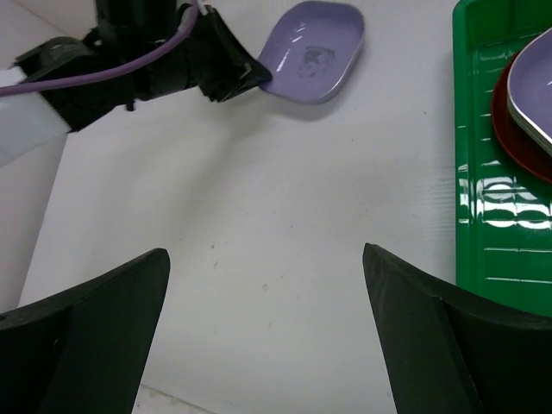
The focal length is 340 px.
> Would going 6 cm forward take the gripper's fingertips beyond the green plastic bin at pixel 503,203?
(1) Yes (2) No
2
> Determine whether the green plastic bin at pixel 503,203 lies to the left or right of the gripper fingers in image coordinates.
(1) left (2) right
2
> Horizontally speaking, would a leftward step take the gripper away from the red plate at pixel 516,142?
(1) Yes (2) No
1
